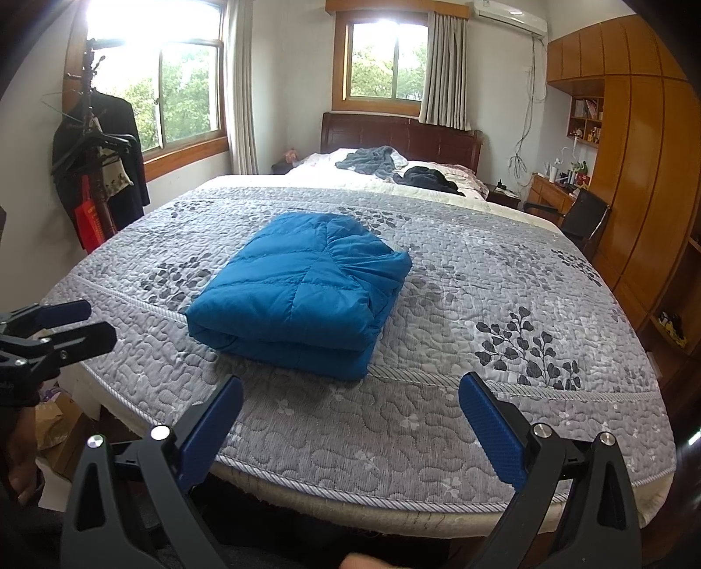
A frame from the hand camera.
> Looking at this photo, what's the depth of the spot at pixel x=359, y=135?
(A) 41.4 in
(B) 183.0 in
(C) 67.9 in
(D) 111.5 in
D
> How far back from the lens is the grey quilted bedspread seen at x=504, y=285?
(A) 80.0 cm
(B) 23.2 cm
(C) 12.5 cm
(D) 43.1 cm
D
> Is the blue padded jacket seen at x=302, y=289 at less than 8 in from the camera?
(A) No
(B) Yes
A
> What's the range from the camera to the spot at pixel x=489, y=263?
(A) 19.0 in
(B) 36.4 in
A
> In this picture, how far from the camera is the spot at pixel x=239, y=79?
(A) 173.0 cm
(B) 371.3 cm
A
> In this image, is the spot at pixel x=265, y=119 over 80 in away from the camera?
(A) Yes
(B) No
A
